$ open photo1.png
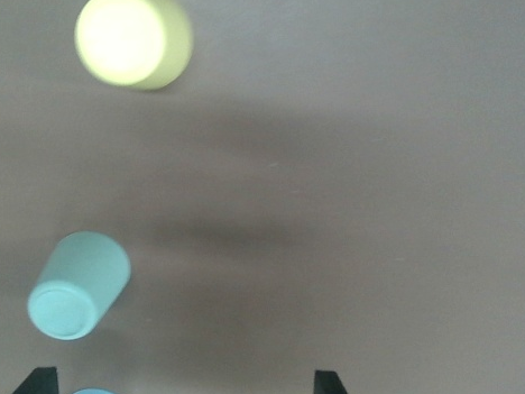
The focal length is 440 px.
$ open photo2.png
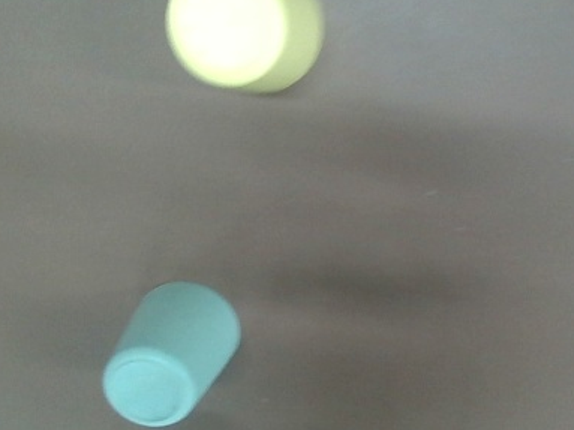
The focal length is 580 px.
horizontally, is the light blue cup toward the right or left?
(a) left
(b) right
a
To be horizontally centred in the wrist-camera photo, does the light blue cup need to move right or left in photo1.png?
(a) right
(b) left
a
